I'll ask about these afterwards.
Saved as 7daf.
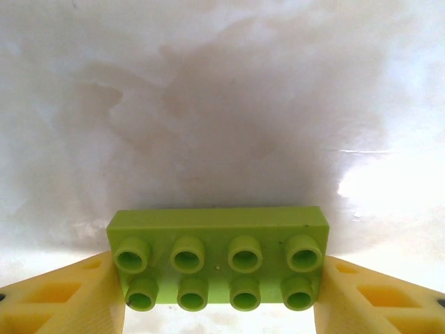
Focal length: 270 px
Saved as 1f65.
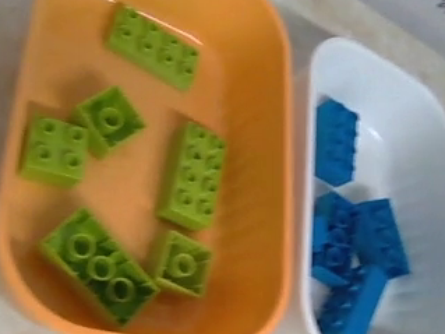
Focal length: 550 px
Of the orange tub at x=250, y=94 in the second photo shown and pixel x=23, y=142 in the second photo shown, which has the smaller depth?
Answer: Pixel x=23, y=142 in the second photo shown
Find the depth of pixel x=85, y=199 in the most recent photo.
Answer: 32.4 cm
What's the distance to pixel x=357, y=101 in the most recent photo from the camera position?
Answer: 47.3 cm
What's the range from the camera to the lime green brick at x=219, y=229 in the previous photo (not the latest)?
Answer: 7.8 cm
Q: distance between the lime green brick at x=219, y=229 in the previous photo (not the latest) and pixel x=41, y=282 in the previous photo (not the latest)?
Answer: 4.9 cm
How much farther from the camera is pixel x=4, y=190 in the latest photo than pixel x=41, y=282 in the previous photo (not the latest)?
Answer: 16.3 cm
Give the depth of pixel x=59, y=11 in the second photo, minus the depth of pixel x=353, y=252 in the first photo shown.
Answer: 25.2 cm
